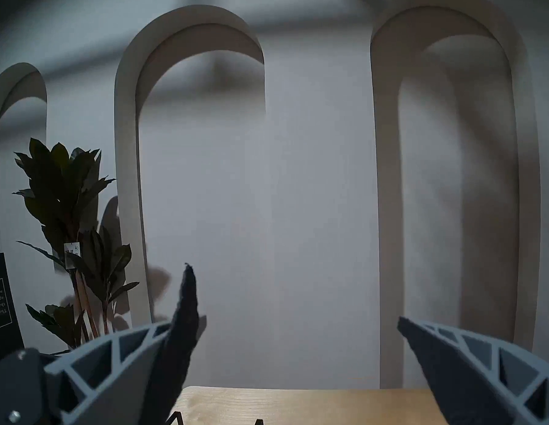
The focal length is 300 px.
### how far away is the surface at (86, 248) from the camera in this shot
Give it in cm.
147

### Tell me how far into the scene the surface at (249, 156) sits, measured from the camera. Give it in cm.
161

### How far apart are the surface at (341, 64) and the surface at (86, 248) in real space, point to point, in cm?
153

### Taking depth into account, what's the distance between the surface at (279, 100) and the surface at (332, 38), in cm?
38

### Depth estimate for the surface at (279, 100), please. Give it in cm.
139

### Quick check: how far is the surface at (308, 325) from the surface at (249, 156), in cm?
92

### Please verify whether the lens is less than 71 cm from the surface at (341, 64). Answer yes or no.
No

